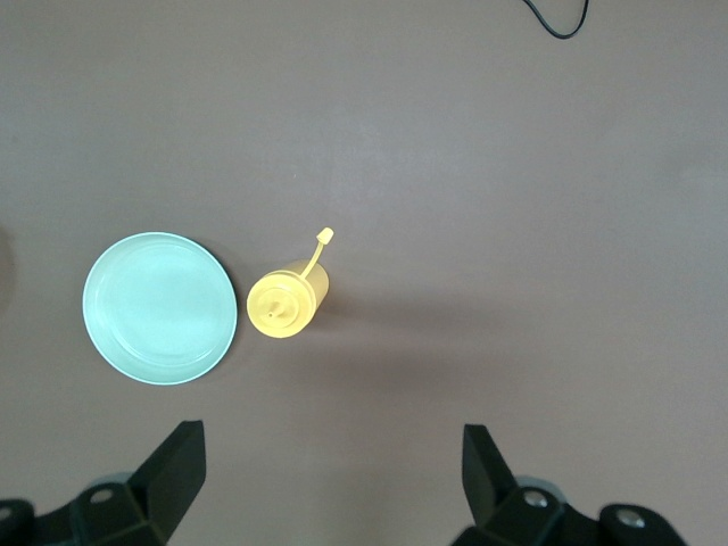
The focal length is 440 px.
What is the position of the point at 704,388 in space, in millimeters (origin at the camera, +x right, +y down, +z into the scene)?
(456, 153, 588)

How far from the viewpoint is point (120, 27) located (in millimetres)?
541

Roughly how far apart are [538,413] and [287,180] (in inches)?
17.97

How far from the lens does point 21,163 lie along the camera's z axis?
0.563 meters

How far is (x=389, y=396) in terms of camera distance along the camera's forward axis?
59.3 centimetres

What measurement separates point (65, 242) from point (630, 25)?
0.768 meters

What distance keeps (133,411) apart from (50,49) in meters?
0.479

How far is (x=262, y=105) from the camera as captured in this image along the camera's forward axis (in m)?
0.550

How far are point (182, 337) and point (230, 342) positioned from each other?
7.3 centimetres

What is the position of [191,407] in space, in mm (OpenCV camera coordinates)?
(-240, 182, 600)

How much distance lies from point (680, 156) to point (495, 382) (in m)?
0.373

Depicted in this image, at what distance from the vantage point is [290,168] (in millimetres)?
559

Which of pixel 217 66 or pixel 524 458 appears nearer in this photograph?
pixel 217 66

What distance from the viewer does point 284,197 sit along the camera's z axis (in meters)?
0.564

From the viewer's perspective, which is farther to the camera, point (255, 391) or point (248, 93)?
point (255, 391)

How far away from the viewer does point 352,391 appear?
0.594 m

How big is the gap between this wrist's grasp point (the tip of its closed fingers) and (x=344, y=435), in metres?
0.466

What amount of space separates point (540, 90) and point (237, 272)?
44.9 centimetres

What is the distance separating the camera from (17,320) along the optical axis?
588 millimetres

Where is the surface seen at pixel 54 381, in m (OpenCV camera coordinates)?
(-0.429, 0.146, 0.598)

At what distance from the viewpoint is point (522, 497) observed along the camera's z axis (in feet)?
0.342

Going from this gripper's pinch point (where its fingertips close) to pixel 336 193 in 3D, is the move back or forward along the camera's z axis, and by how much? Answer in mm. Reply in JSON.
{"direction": "forward", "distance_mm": 399}

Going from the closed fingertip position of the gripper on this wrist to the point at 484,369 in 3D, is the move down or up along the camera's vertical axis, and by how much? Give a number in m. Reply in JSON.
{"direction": "down", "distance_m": 0.066}

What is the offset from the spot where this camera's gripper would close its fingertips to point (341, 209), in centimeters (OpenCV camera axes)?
(-2.1, -14.3, 40.1)

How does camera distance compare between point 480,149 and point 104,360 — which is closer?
point 480,149
